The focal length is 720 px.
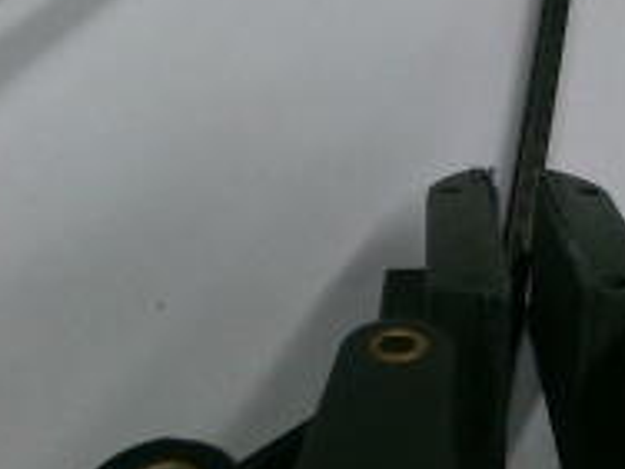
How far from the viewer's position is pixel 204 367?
0.111 metres

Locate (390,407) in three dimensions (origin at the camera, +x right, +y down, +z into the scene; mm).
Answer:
(7, 15, 62)

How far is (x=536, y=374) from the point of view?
3.50 inches

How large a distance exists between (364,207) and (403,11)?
0.043 m

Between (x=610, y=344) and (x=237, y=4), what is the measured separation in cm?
9.7

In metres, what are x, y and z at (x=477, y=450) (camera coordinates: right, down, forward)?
(0.018, 0.024, 0.078)

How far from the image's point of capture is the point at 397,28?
13.5cm

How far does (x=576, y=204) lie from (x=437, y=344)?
0.103ft

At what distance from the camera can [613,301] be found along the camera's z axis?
0.235ft

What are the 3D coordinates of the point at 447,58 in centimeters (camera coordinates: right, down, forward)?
(2.5, -3.3, 13.2)

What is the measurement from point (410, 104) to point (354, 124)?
0.43 inches

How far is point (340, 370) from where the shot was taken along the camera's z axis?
0.068m

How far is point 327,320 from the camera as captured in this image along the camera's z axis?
4.42 inches

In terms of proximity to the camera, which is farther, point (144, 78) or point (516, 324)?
point (144, 78)

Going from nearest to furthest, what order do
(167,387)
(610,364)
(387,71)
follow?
(610,364)
(167,387)
(387,71)

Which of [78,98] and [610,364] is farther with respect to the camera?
[78,98]

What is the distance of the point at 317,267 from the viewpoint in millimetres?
116

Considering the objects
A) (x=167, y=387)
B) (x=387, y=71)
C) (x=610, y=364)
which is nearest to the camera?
(x=610, y=364)

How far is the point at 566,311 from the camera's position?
77 mm

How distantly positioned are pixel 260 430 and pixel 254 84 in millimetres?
60

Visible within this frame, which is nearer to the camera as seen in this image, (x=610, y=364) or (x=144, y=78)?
(x=610, y=364)

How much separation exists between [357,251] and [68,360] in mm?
44

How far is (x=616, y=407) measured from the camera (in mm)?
75
